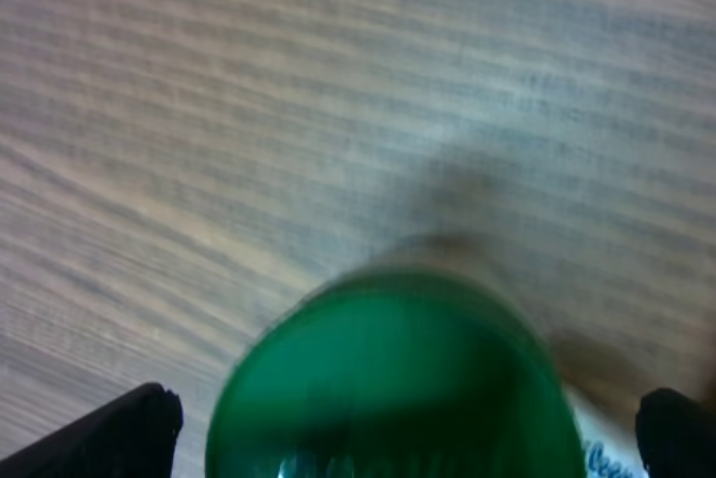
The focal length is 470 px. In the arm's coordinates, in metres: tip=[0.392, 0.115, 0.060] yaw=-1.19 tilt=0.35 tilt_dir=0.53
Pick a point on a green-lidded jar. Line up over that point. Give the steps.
Green-lidded jar: at (391, 402)
Where the gripper would land: (417, 411)
Offset right in the picture ≈ -0.004 m
Offset up in the picture ≈ 0.010 m
Picture right, in the arm's axes = (cos(yaw), sin(yaw)) = (cos(-1.19), sin(-1.19)) = (0.372, -0.928)
Picture up, in the arm's axes = (-sin(yaw), cos(yaw)) = (0.928, 0.372)
Move = offset right × picture right + offset up × picture up = -0.004 × (0.372, -0.928) + 0.010 × (0.928, 0.372) = (0.008, 0.007) m
Target = tip + move = (0.392, 0.115) + (0.008, 0.007) = (0.400, 0.122) m
Distance to move = √(0.008² + 0.007²) = 0.011 m
Lined up already (within 0.02 m)? 0.011 < 0.02, so yes
